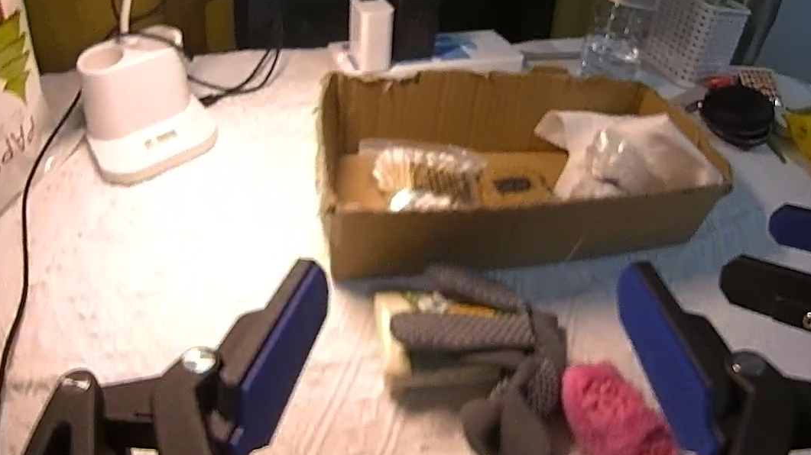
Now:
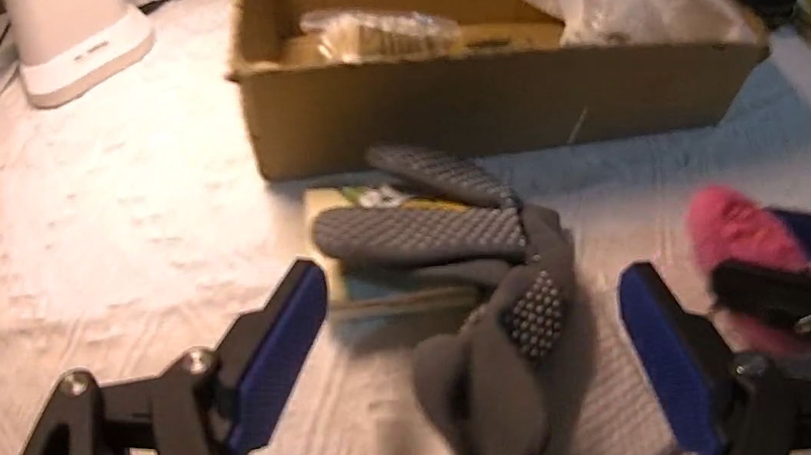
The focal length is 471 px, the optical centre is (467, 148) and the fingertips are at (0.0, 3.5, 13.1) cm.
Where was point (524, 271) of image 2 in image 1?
[533, 358]
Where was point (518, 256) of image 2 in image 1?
[530, 348]
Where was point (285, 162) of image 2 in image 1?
[354, 266]
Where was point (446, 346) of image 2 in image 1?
[482, 406]
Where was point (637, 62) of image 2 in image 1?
[623, 204]
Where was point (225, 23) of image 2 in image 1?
[280, 130]
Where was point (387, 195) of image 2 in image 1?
[437, 301]
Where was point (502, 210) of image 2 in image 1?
[519, 315]
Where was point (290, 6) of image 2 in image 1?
[347, 131]
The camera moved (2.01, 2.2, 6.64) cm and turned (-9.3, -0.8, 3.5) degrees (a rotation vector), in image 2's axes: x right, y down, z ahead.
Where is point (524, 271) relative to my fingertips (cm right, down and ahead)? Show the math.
In image 1: (533, 358)
Lens distortion: too large to triangulate
Estimated depth: about 13.6 cm
Right of the camera = (x - centre x) * depth / focal length = (524 - 467) * 13.6 / 471 = 1.6 cm
Down from the camera = (y - centre y) * depth / focal length = (271 - 148) * 13.6 / 471 = 3.6 cm
From the fingertips = (right, down, depth) - fingertips = (1.6, 3.6, 13.6) - (0.0, 3.5, 13.1) = (1.6, 0.1, 0.5) cm
Would closing now pinch that exact spot? yes
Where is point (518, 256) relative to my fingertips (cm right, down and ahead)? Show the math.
In image 1: (530, 348)
Lens distortion: too large to triangulate
Estimated depth: about 14.2 cm
Right of the camera = (x - centre x) * depth / focal length = (518 - 467) * 14.2 / 471 = 1.5 cm
Down from the camera = (y - centre y) * depth / focal length = (256 - 148) * 14.2 / 471 = 3.3 cm
From the fingertips = (right, down, depth) - fingertips = (1.5, 3.3, 14.2) - (0.0, 3.5, 13.1) = (1.5, -0.2, 1.1) cm
Would closing now pinch that exact spot? maybe
